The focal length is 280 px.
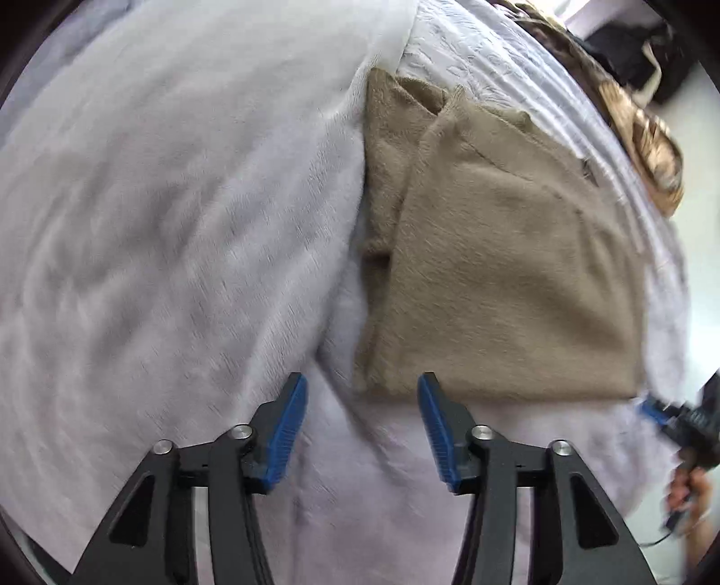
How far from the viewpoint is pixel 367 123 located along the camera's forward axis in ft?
0.538

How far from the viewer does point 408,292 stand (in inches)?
6.35

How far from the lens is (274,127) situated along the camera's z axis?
5.77 inches

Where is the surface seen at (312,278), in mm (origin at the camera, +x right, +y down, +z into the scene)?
(-24, -14, 140)

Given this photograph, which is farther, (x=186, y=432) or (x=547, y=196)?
(x=547, y=196)

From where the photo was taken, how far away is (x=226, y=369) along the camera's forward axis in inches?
4.84

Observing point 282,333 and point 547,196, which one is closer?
point 282,333

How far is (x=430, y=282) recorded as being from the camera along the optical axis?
0.532ft

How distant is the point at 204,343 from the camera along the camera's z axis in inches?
4.85

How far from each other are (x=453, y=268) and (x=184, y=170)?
17.5cm

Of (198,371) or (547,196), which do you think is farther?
(547,196)

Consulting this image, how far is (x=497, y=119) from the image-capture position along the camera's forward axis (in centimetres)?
21.4

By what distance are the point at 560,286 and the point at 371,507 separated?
0.212 meters

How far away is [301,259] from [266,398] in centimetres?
7.1

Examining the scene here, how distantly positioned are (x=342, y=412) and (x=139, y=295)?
131mm

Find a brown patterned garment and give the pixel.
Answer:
(647, 149)

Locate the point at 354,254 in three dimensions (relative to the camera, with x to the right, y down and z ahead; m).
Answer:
(-0.004, -0.032, 0.165)

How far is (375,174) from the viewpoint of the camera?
0.165 m

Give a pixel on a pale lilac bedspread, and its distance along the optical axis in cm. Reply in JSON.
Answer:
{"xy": [188, 233], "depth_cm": 12.6}
